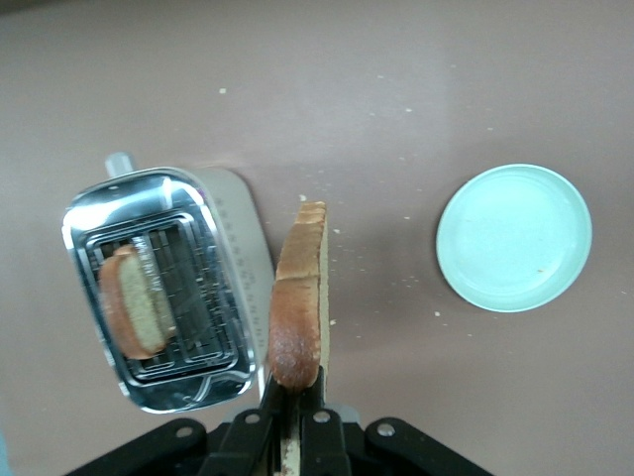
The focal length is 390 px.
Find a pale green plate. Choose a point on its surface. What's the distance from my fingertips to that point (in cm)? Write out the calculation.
Where the fingertips would meet: at (296, 387), depth ≈ 16.4 cm
Pale green plate: at (514, 238), depth ≈ 51.9 cm
Ahead = object depth - fingertip depth = 51.9 - 16.4 = 35.5 cm
Right of the fingertips ≈ 27.5 cm
Down from the fingertips ≈ -6.7 cm
Total distance = √(ahead² + right² + down²) = √(35.5² + 27.5² + (-6.7)²) = 45.4 cm
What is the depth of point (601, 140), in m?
0.496
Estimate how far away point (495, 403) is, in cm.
57.2
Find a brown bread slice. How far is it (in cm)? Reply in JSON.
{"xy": [298, 294], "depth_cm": 15.2}
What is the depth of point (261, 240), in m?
0.509
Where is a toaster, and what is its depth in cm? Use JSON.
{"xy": [158, 288], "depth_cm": 37.7}
